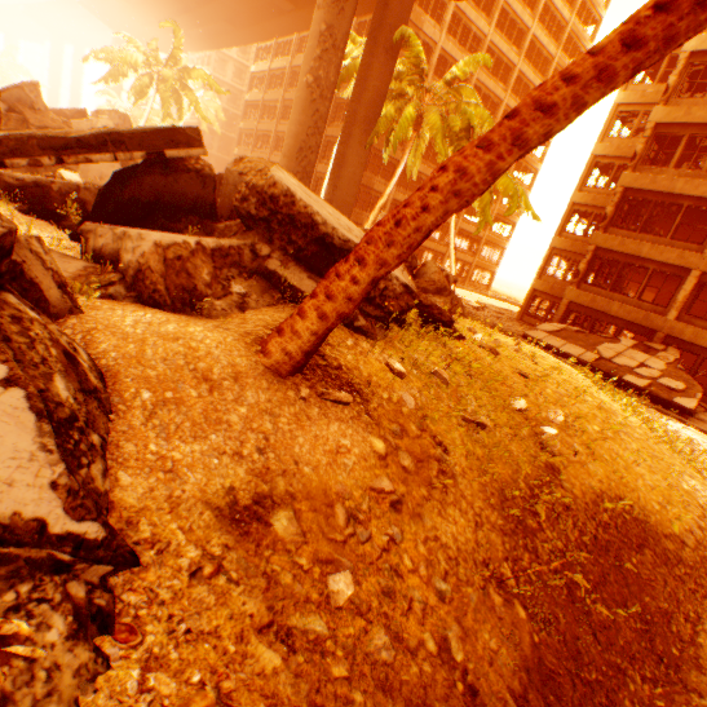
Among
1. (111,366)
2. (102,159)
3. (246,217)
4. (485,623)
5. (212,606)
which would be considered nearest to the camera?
(212,606)

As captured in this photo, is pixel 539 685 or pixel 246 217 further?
pixel 246 217

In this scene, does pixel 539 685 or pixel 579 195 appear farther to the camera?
pixel 579 195

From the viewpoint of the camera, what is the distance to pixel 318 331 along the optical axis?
409 centimetres

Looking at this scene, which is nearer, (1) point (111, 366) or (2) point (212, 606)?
(2) point (212, 606)

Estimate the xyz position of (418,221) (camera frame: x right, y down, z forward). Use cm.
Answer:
(53, -106, 341)

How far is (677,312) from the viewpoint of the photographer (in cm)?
1879

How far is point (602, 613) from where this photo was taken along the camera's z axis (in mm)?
5689

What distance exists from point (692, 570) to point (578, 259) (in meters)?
24.4

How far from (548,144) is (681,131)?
3173 cm

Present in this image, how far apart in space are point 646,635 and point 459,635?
14.9ft

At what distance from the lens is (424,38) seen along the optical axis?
33918mm

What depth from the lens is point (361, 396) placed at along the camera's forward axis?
491cm

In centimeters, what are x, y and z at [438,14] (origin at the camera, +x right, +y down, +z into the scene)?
(738, -2907, 3692)

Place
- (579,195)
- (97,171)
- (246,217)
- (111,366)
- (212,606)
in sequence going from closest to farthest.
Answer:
1. (212,606)
2. (111,366)
3. (246,217)
4. (97,171)
5. (579,195)

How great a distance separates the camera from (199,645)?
2.23m

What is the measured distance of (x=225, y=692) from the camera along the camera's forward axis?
6.96 feet

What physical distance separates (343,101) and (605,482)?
123 ft

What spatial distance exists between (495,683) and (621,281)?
2738 centimetres

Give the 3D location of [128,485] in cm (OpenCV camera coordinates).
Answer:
(-149, 88, 274)

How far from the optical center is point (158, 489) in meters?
2.84

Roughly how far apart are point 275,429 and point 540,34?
5122cm

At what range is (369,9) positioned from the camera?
28491 mm
